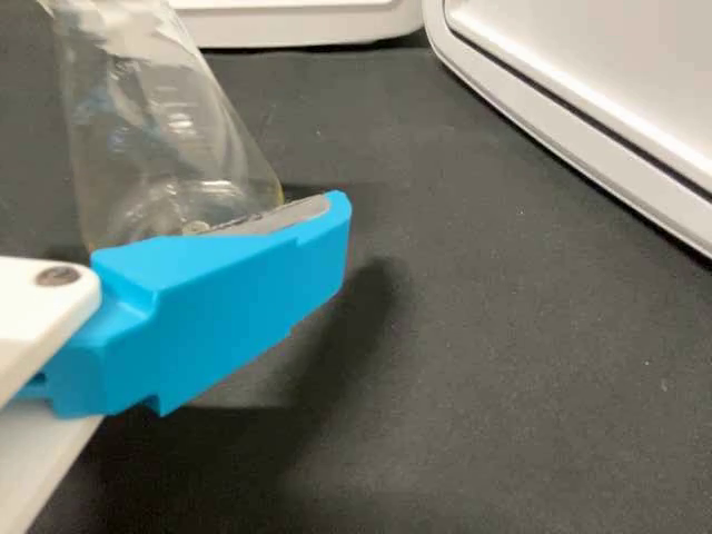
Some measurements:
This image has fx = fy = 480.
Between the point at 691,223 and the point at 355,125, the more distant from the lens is the point at 355,125.
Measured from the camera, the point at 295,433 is 15.5 centimetres away.
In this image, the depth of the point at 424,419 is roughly 15.6 centimetres.
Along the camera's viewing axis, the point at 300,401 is 16.3 centimetres out.
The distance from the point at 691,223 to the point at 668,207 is 1.0 centimetres.
